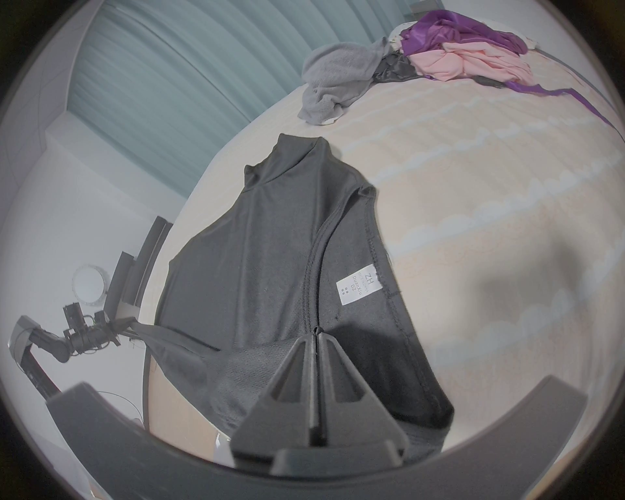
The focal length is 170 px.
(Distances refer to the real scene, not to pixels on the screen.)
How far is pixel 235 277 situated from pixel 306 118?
0.322 metres

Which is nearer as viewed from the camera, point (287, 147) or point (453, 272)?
point (453, 272)

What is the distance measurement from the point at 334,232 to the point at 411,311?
8.9 cm

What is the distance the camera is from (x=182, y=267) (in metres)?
0.366

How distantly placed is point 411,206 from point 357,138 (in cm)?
13.8

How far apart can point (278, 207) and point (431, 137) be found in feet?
0.645

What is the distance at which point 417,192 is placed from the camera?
12.2 centimetres

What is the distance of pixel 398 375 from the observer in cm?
7.8

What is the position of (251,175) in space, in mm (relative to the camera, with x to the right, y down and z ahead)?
(-123, -151, 313)

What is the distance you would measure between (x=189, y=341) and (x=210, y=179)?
29.59 inches

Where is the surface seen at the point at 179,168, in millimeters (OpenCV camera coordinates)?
(-1649, -1012, 1625)

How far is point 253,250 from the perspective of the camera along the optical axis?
0.653ft

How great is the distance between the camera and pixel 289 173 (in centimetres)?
23.3

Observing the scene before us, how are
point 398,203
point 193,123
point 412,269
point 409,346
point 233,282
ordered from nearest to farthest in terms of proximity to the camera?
1. point 409,346
2. point 412,269
3. point 398,203
4. point 233,282
5. point 193,123

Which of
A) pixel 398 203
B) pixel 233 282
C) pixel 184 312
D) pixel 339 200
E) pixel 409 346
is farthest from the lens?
pixel 184 312

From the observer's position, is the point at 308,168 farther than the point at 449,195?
Yes

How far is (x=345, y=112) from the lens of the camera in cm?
25.6

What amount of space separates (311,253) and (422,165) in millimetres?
132

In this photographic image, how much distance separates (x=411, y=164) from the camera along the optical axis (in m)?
0.135

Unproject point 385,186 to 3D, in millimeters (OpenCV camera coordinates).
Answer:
(67, -58, 142)

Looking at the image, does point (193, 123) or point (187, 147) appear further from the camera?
point (187, 147)

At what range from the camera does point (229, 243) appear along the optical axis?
25.2 centimetres

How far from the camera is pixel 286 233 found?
182 mm
